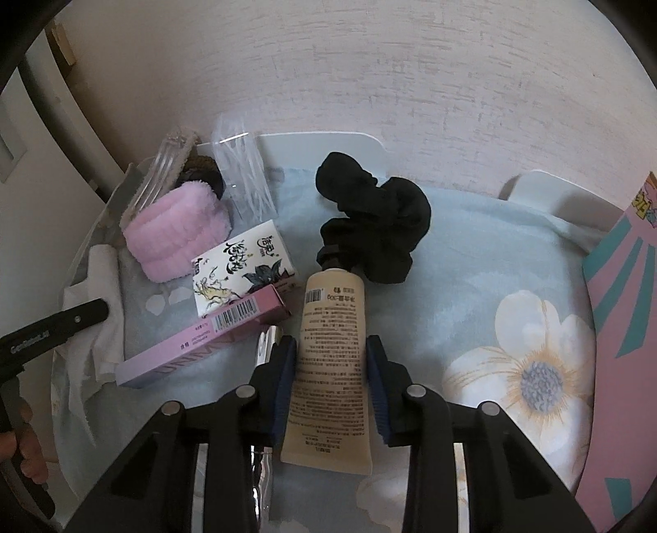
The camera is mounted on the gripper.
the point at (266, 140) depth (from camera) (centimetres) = 18.1
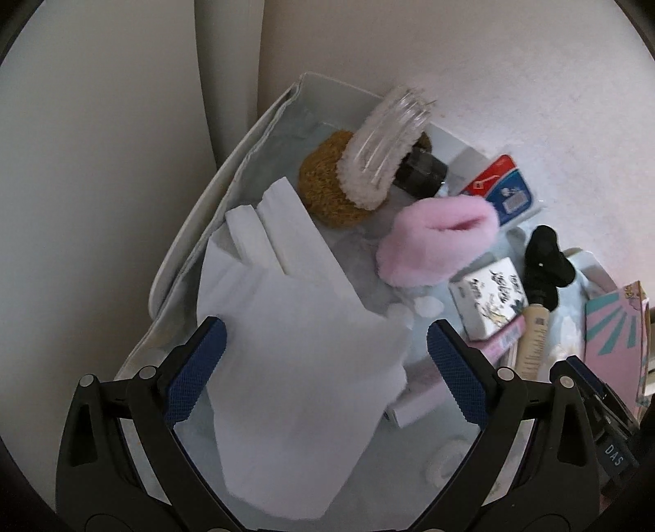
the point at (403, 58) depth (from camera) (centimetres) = 13.1
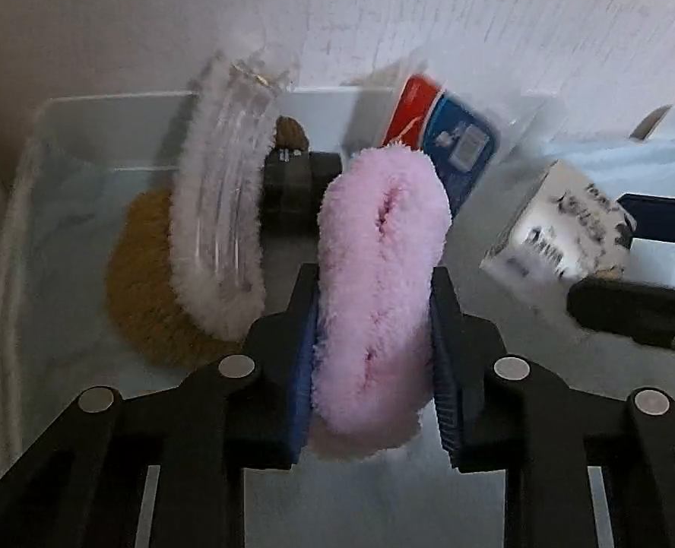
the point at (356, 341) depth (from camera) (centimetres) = 10.5
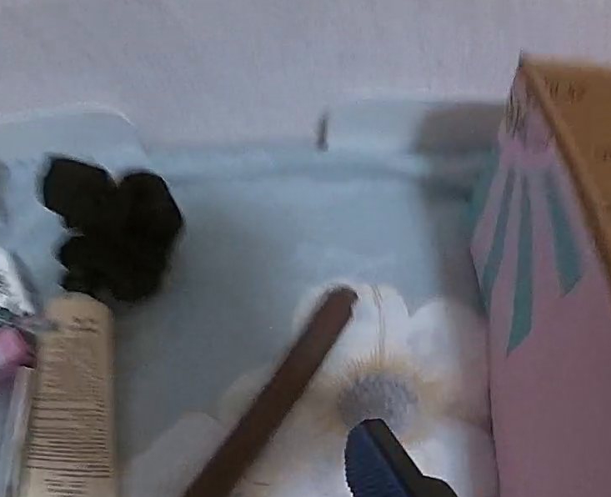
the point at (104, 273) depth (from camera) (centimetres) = 21.6
